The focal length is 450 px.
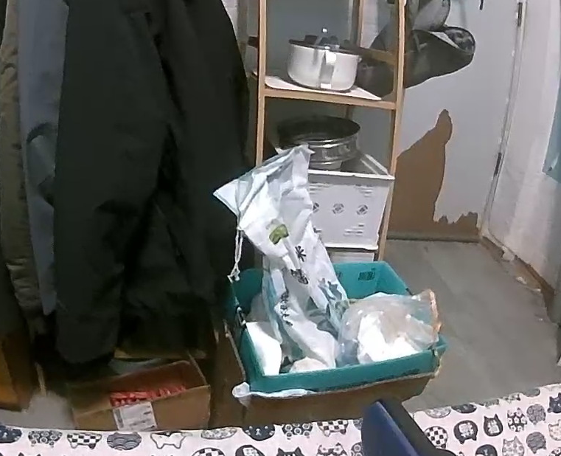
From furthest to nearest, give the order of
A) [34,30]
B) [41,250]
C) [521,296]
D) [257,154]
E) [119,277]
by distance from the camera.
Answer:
[521,296], [257,154], [119,277], [41,250], [34,30]

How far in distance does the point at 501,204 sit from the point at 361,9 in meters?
1.294

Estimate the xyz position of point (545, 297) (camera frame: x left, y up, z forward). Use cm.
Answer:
(-114.5, -25.5, 167.4)

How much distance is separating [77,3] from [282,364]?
632mm

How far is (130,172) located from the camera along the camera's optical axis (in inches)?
23.17

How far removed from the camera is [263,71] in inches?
32.17

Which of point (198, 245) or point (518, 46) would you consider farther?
point (518, 46)

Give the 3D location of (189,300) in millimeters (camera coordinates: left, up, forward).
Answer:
(154, -124, 755)

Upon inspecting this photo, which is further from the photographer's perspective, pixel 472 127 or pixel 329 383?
pixel 472 127

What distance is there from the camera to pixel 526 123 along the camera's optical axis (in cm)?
176.6

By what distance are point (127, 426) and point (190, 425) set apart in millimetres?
130

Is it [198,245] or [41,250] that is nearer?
[41,250]

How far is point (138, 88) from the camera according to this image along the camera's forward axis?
58.3 centimetres

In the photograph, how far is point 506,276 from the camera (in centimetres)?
181.9

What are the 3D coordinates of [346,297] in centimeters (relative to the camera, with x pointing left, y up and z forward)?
(-12.7, -12.8, 84.3)

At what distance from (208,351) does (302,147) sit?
0.452m

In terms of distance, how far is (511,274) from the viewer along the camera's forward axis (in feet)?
6.032

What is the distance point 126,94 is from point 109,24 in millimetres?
103

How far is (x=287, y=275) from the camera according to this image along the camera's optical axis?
693mm

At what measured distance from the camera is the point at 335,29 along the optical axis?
1090mm

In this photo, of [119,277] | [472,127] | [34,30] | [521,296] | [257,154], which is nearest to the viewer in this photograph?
[34,30]

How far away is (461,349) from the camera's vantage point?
135.7cm

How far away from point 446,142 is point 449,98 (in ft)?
0.622
